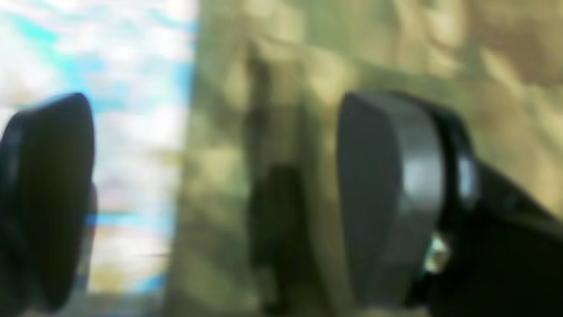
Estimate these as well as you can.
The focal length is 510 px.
Estimate how far from the lens pixel (323,298) is. I need it in millimetres. A rough figure will do. Leave out the unit. 179
I need the actual distance from pixel (209,130) to pixel (284,37), not the on-screen one. I need it in millimetres. A rough figure will do. Leave out the unit. 49
Pixel (135,300) and pixel (284,37): how much farther off is the second one, in millimetres? A rough figure will do. Leave out the unit. 34
